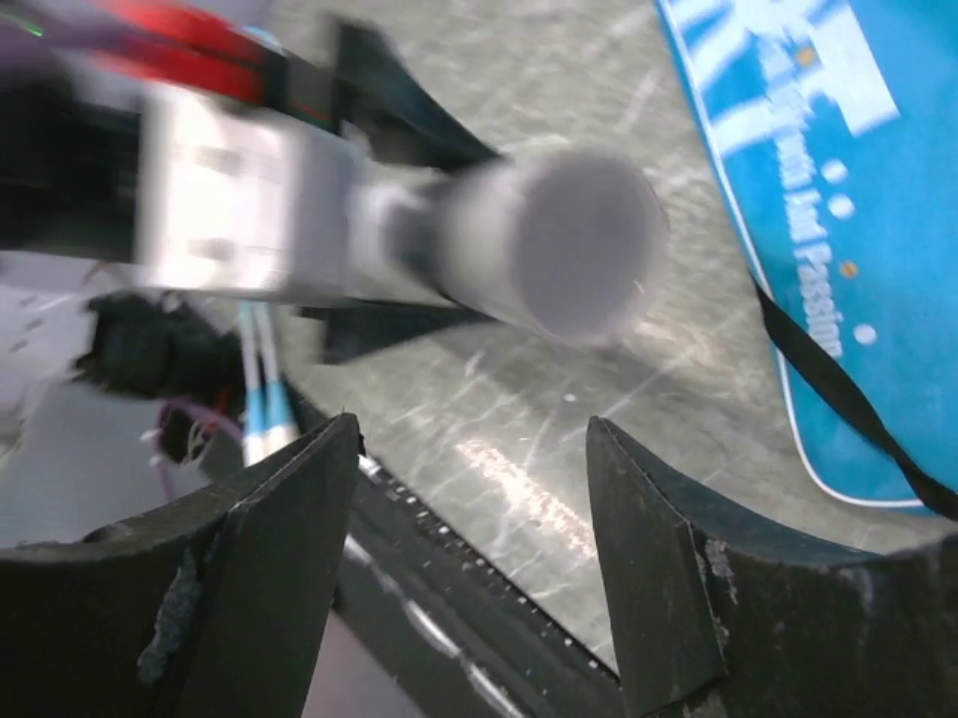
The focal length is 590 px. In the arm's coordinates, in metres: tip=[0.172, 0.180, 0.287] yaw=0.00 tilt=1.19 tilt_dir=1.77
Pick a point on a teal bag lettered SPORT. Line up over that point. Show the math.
Teal bag lettered SPORT: pixel (824, 97)
Going straight down, the gripper lands at: (676, 481)
Gap right in the image ≈ 0.116 m
Gap up in the image ≈ 0.232 m
Image right, in the arm's axes = (cos(yaw), sin(yaw)) = (cos(0.00), sin(0.00)) = (1.000, 0.000)
Image up, in the arm's axes = (-sin(yaw), cos(yaw)) = (0.000, 1.000)
Move = gap right × image right + gap up × image up = 0.116 × (1.000, 0.000) + 0.232 × (0.000, 1.000) = (0.116, 0.232) m
Goal = tip + move = (0.172, 0.180) + (0.116, 0.232) = (0.288, 0.412) m
Distance to move = √(0.116² + 0.232²) = 0.259 m
Lined up before moving (within 0.02 m)? 0.259 ≥ 0.02, so no
